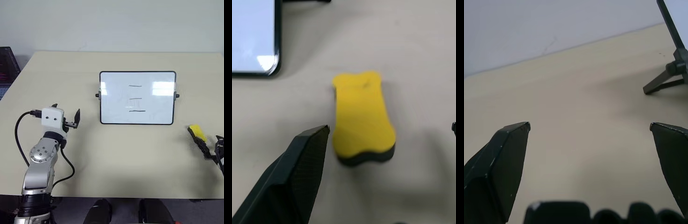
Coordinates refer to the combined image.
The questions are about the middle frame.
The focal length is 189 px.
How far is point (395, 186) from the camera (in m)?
0.11
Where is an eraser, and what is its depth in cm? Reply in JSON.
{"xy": [363, 116], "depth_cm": 11.4}
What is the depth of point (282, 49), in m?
0.16
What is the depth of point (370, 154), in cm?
10.5
